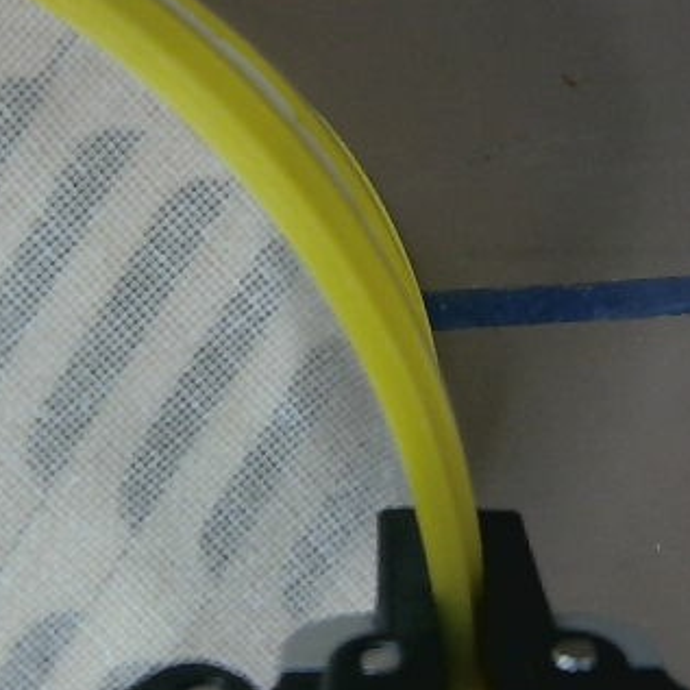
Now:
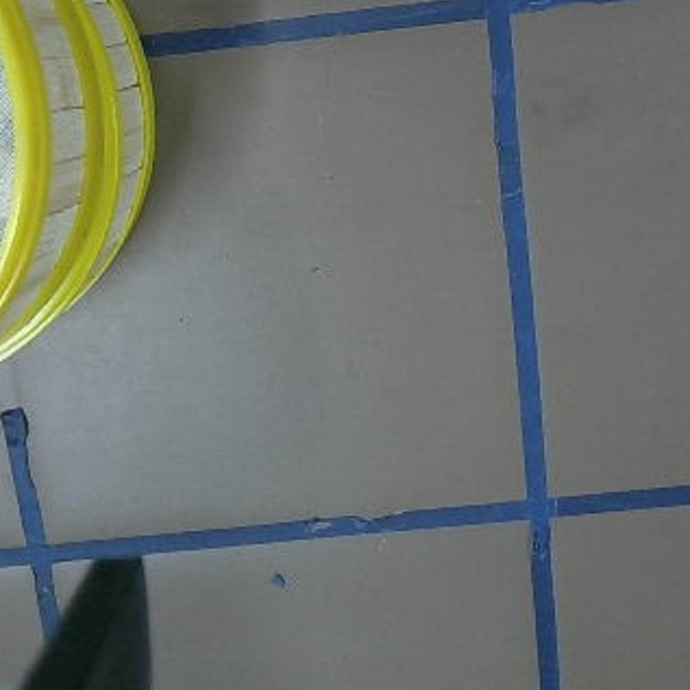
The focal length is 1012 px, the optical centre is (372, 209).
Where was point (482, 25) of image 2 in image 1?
out of view
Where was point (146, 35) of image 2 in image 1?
[434, 294]
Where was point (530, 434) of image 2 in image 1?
out of view
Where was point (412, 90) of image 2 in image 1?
out of view
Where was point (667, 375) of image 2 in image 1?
out of view
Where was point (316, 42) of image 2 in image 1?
out of view
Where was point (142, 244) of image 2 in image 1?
hidden
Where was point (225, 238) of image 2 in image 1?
hidden
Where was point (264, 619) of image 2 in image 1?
out of view
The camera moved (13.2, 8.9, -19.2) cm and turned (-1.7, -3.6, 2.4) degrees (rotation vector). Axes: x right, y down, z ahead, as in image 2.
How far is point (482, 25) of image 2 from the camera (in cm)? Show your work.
In image 1: out of view, so can't triangulate
Depth ≈ 43.8 cm
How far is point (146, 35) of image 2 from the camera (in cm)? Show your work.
In image 1: (434, 294)
Lens distortion: small
Without the rotation = (434, 294) rotated by (1.7, 3.6, -2.4) degrees = (501, 260)
Shift in x = 501 − 146 = 355 px
Pixels from centre = 501 − 372 = 129 px
Depth = (focal length × move right − pixels from centre × move ahead) / shift = (1012 × 13.2 − 129 × (-19.2)) / 355 = (13358.4 − (-2476.8)) / 355 = 15835.2 / 355 = 44.6 cm
